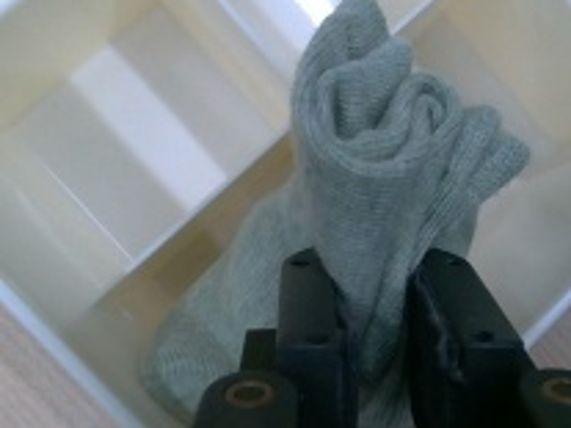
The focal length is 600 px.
1. Is the spot at pixel column 351, row 84 in front of the spot at pixel column 17, row 407, as seen from the camera?
yes
2. Tell me the distance from the camera to the spot at pixel column 282, row 92. Give it in metres. Use a full sentence.
The depth of the spot at pixel column 282, row 92 is 0.167 meters.
3. Tell me the distance from the camera to the spot at pixel column 453, row 28. Give it in metres. Use a full sentence.
The depth of the spot at pixel column 453, row 28 is 0.181 meters.
